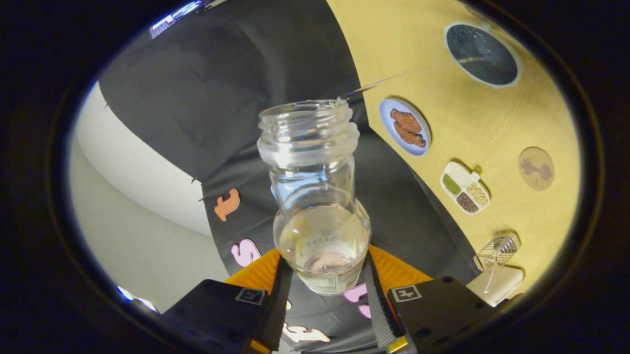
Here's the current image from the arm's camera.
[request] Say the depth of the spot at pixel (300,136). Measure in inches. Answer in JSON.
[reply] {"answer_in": 2.7}
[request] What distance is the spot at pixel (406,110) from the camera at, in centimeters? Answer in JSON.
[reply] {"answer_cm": 36.2}
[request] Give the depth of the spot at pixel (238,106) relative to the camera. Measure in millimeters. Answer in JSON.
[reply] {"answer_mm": 854}
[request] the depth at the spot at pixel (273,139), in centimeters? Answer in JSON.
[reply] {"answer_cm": 7.2}
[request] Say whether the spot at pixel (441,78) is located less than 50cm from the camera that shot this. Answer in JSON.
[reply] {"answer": true}
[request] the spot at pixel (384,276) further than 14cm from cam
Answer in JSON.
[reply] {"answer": false}
